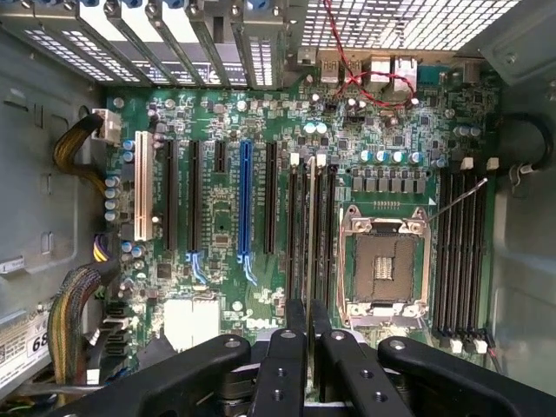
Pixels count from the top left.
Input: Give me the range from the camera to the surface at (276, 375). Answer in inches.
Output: 3.3 in
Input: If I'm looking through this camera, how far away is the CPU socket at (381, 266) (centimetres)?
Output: 28.2 cm
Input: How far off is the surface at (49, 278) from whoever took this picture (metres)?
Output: 0.222 m
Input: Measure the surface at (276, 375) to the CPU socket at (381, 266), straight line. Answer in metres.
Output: 0.216 m
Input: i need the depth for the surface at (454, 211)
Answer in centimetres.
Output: 27.6 cm
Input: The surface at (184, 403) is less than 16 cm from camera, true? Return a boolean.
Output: True
